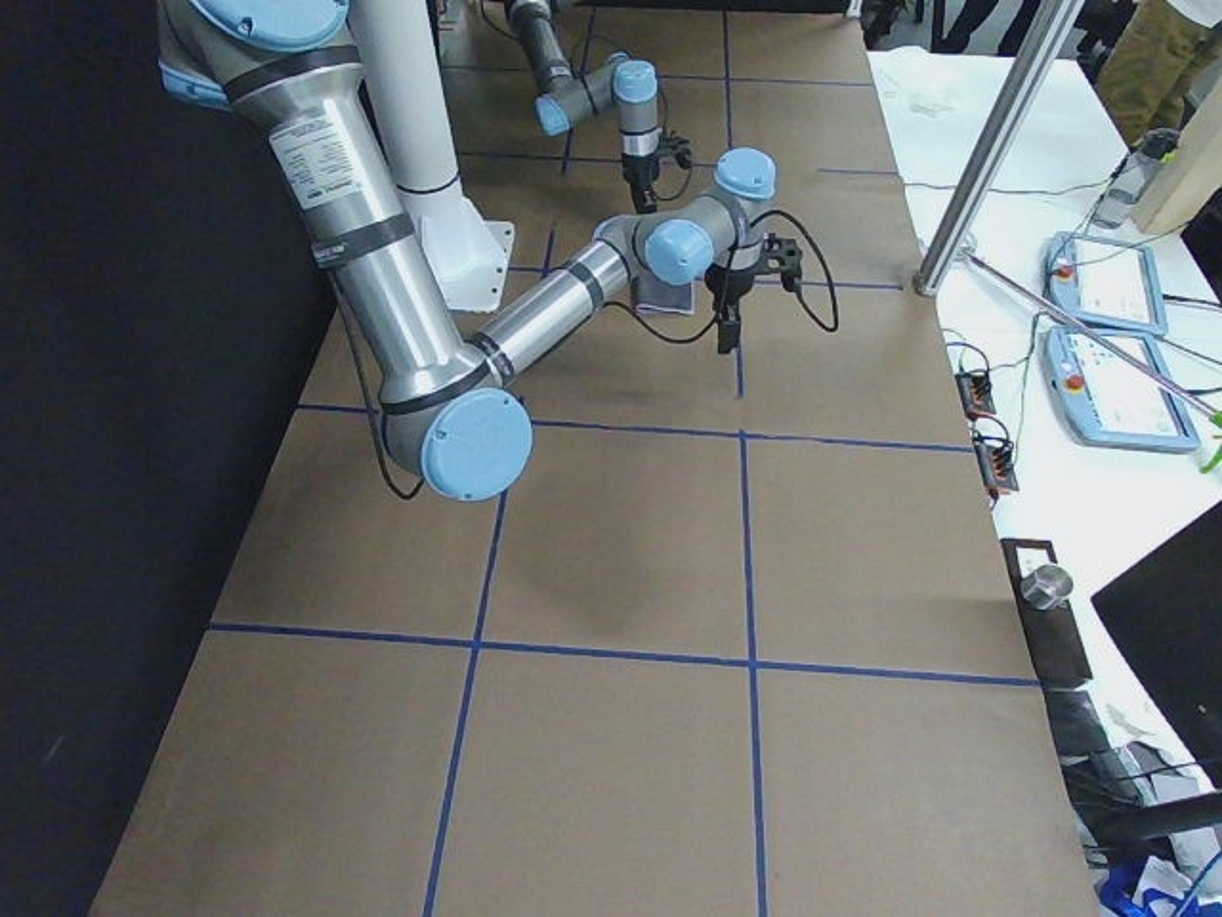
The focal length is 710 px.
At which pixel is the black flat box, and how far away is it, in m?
(1053, 639), 1.065 m
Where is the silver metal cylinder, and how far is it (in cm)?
(1047, 587), 108.5 cm
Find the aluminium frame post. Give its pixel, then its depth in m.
(1005, 125), 1.130 m
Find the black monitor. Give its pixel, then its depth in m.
(1165, 610), 0.881 m
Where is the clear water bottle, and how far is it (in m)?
(1117, 209), 1.622 m
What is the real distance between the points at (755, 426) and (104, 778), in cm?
112.1
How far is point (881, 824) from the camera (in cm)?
89.0
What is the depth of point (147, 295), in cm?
96.5
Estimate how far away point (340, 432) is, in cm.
123.4
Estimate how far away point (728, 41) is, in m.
2.06
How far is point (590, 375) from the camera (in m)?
1.31
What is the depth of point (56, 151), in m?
0.78
